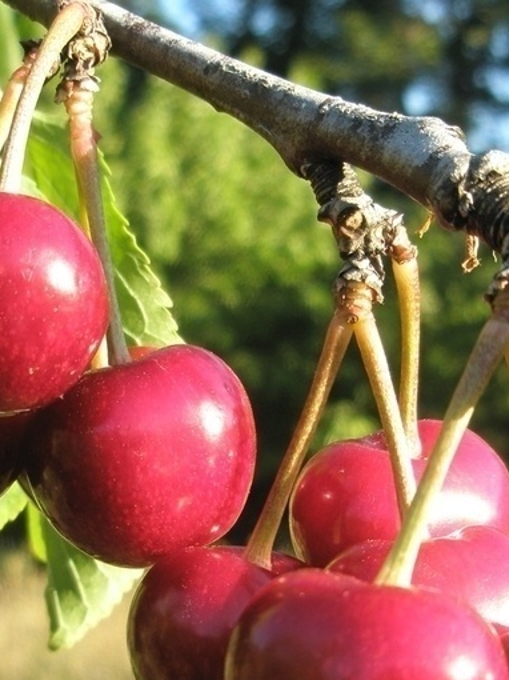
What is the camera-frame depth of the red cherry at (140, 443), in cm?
14.6
